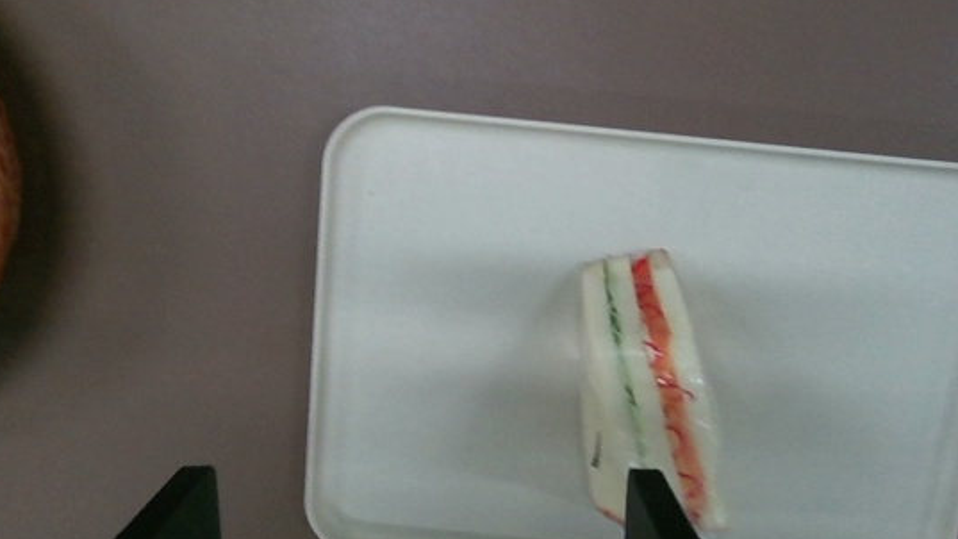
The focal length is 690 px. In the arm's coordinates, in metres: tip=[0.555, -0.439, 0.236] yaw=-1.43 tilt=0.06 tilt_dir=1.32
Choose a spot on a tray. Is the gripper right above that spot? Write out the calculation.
Tray: at (437, 282)
Going straight down, the gripper lands at: (477, 289)
Offset right in the image ≈ -0.023 m
Offset up in the image ≈ 0.004 m
Image right, in the arm's axes = (cos(yaw), sin(yaw)) = (cos(-1.43), sin(-1.43)) = (0.140, -0.990)
Image up, in the arm's axes = (-sin(yaw), cos(yaw)) = (0.990, 0.140)
Move = offset right × image right + offset up × image up = -0.023 × (0.140, -0.990) + 0.004 × (0.990, 0.140) = (0.001, 0.023) m
New position = tip + move = (0.555, -0.439) + (0.001, 0.023) = (0.556, -0.416) m
Distance to move = √(0.001² + 0.023²) = 0.023 m
Lined up (within 0.02 m)? 0.023 ≥ 0.02, so no
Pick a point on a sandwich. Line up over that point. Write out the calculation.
Sandwich: at (653, 389)
Going straight down, the gripper lands at: (477, 289)
Offset right in the image ≈ 0.088 m
Offset up in the image ≈ -0.038 m
Image right, in the arm's axes = (cos(yaw), sin(yaw)) = (cos(-1.43), sin(-1.43)) = (0.140, -0.990)
Image up, in the arm's axes = (-sin(yaw), cos(yaw)) = (0.990, 0.140)
Move = offset right × image right + offset up × image up = 0.088 × (0.140, -0.990) + (-0.038) × (0.990, 0.140) = (-0.025, -0.092) m
New position = tip + move = (0.555, -0.439) + (-0.025, -0.092) = (0.530, -0.531) m
Distance to move = √((-0.025)² + (-0.092)²) = 0.095 m
Lined up before moving (within 0.02 m)? 0.095 ≥ 0.02, so no
